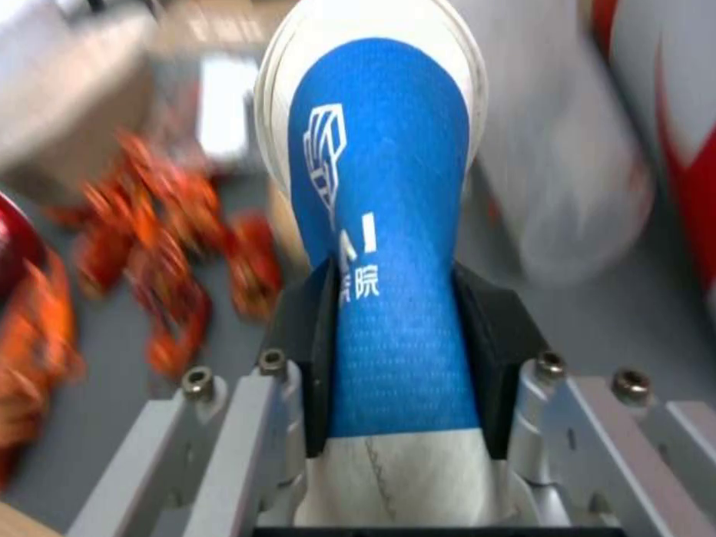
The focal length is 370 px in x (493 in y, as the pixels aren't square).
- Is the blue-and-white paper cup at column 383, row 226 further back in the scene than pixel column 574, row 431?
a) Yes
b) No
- a) Yes
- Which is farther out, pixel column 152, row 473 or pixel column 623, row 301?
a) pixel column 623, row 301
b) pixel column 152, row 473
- a) pixel column 623, row 301
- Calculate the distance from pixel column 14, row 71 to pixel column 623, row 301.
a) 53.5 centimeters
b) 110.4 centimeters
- a) 53.5 centimeters
